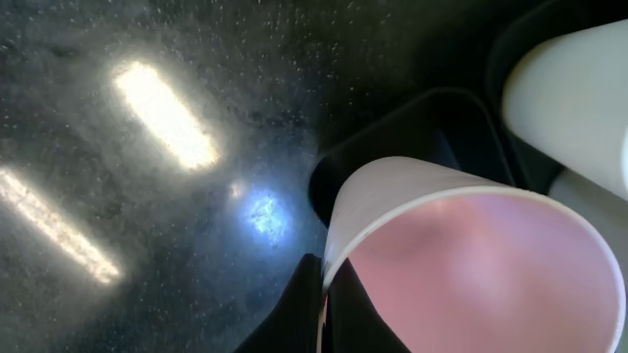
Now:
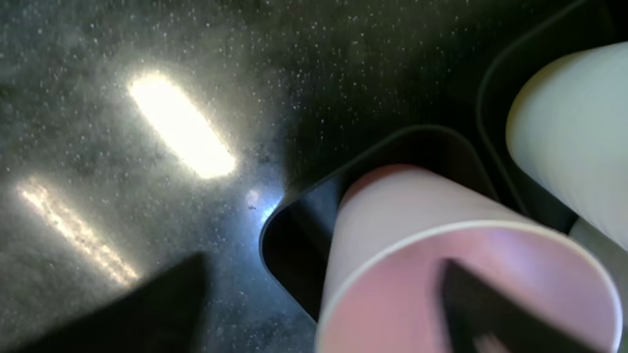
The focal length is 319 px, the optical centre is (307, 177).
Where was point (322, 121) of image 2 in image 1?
[351, 88]
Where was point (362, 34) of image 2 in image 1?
[389, 15]
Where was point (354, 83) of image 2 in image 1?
[381, 56]
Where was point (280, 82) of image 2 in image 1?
[318, 54]
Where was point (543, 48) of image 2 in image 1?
[533, 33]
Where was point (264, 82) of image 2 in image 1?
[304, 53]
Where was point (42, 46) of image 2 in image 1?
[110, 13]
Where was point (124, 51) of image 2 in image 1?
[183, 20]
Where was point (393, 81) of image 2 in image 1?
[412, 56]
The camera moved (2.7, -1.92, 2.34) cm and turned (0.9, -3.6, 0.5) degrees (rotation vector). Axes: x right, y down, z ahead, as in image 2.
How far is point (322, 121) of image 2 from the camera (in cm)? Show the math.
Match in image 1: (351, 88)
Lens distortion: small
Without the rotation = (351, 88) rotated by (-0.9, 3.6, -0.5) degrees = (371, 92)
Shift in x = 371 − 322 = 49 px
Pixels from centre = 371 − 307 = 64 px
Depth = (focal length × move right − pixels from centre × move ahead) ÷ shift = (319 × 2.7 − 64 × 2.34) ÷ 49 = (861.3 − 149.76) ÷ 49 = 711.54 ÷ 49 = 14.5 cm
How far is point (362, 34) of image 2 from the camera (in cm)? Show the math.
Match in image 1: (389, 15)
Lens distortion: small
Without the rotation = (389, 15) rotated by (-0.9, 3.6, -0.5) degrees = (409, 18)
Shift in x = 409 − 362 = 47 px
Pixels from centre = 409 − 307 = 102 px
Depth = (focal length × move right − pixels from centre × move ahead) ÷ shift = (319 × 2.7 − 102 × 2.34) ÷ 47 = (861.3 − 238.68) ÷ 47 = 622.62 ÷ 47 = 13.2 cm
